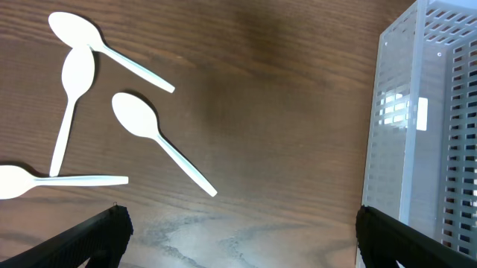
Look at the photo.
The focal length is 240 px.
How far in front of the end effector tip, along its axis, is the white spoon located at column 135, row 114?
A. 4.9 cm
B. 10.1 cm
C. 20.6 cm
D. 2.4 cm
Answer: C
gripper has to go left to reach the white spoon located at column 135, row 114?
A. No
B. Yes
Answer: B
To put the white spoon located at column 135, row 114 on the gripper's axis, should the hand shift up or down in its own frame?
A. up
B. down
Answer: B
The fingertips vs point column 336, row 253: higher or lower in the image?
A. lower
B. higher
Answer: B
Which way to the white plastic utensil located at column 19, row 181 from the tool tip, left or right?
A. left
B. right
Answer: A
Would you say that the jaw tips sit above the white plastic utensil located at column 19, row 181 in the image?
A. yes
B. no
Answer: B
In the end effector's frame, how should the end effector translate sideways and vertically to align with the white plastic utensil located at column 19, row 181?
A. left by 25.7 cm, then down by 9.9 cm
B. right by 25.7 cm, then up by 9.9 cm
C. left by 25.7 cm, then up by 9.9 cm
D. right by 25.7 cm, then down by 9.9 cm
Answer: A
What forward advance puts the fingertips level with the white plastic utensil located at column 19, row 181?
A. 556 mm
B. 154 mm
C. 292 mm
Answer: B
